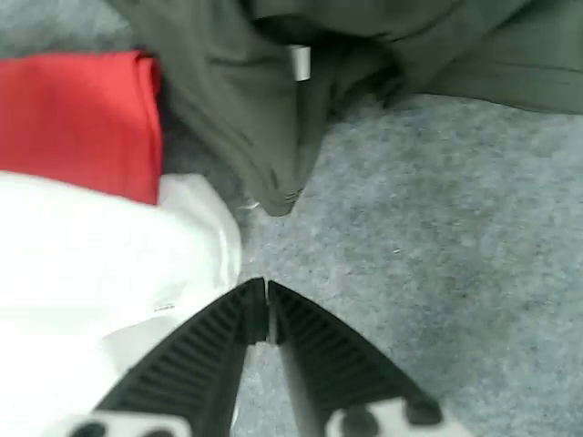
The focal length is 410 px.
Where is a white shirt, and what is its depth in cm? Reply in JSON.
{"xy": [92, 264], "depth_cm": 15.2}
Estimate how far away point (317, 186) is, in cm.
22.2
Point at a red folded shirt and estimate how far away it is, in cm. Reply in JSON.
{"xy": [77, 119], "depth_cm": 18.1}
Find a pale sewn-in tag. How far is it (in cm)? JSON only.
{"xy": [300, 62], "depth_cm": 17.3}
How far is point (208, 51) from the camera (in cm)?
16.3
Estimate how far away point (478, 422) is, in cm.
25.8
